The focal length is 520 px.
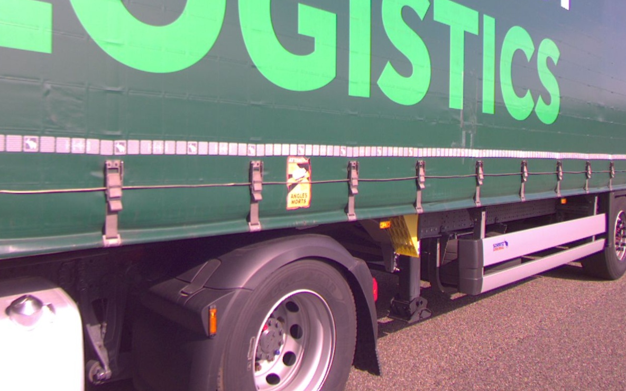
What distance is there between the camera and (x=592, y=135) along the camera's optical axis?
561cm

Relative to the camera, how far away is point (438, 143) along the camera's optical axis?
344cm

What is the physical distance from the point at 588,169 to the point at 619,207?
1.36 metres

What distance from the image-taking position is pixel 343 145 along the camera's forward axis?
2.71 meters

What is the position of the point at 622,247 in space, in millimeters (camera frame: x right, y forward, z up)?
(3680, 6959, -577)

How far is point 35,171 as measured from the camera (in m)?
1.65

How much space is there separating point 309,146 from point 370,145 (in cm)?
38

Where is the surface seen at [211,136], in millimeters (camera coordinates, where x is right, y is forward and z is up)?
(-413, 2083, 232)

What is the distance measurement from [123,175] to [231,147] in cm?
44

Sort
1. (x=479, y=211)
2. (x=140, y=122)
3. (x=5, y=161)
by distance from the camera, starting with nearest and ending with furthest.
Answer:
(x=5, y=161) → (x=140, y=122) → (x=479, y=211)

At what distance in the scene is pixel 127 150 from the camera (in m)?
1.87

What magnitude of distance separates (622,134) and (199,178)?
19.1ft

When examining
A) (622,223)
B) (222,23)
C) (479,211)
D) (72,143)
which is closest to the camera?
(72,143)

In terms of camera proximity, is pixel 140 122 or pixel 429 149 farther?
pixel 429 149

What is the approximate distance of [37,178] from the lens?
165 cm

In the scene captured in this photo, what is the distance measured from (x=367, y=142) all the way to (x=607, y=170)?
4.30 meters

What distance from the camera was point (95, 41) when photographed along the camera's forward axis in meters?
1.76

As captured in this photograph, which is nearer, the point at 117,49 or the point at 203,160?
the point at 117,49

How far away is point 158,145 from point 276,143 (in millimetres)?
610

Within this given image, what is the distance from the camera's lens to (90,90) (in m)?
1.80

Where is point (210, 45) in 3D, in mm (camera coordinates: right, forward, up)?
(-435, 2133, 606)

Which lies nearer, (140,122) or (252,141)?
(140,122)

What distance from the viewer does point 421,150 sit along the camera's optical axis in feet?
10.7
